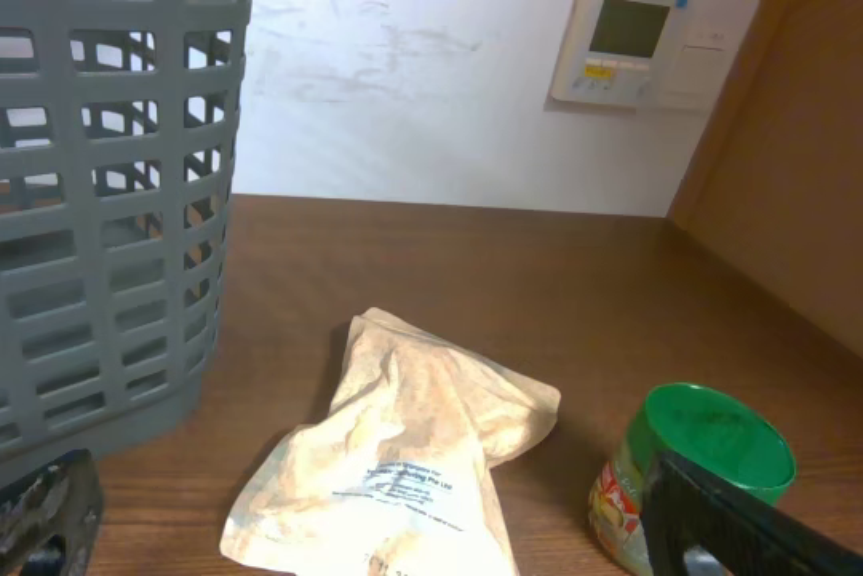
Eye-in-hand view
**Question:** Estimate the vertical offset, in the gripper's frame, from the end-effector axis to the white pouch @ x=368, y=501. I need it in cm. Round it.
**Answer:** For the arm to point straight at the white pouch @ x=368, y=501, its up/down shift in the end effector's frame is 13 cm down.

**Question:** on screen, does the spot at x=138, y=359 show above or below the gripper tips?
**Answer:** In the shot, the spot at x=138, y=359 is above the gripper tips.

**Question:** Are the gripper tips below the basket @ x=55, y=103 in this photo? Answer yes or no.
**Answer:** Yes.

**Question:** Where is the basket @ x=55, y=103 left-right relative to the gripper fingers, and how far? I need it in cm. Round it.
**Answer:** That's 10 cm to the left.

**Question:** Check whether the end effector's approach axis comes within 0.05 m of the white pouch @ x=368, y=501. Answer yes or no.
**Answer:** No.

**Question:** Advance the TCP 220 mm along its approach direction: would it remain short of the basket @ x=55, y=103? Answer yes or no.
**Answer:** No.

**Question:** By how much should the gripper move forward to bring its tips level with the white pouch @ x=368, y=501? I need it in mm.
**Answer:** 113 mm from the fingertips.

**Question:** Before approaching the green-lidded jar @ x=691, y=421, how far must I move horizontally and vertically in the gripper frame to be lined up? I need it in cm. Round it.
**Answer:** Move the gripper 15 cm to the right and 9 cm down.

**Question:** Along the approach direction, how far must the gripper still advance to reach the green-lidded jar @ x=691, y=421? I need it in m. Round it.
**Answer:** Approx. 0.13 m.

